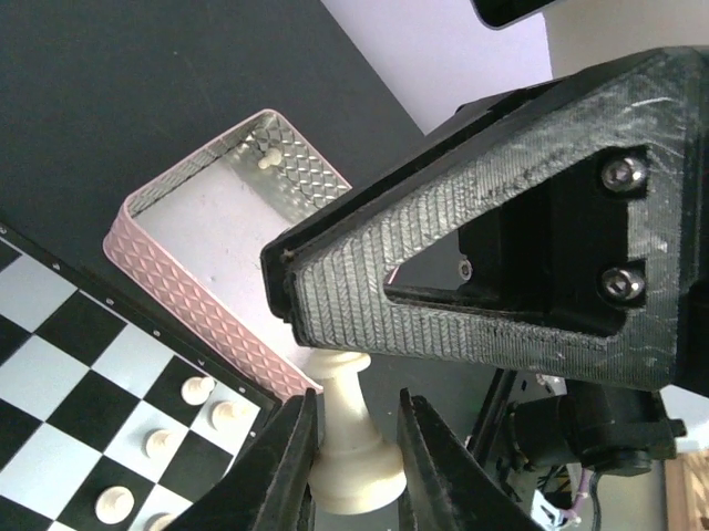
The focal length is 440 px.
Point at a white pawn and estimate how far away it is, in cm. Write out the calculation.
Position in the image: (197, 387)
Edges: (182, 391), (212, 391)
Apparent size = 212 - 182 = 30 px
Actual size ≈ 1.7 cm
Depth = focal length × actual size / apparent size = 440 × 1.7 / 30 = 24.9 cm
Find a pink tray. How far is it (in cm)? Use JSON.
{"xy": [188, 235], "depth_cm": 31.4}
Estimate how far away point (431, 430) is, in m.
0.072
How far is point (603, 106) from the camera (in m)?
0.072
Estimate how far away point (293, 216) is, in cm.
38.6
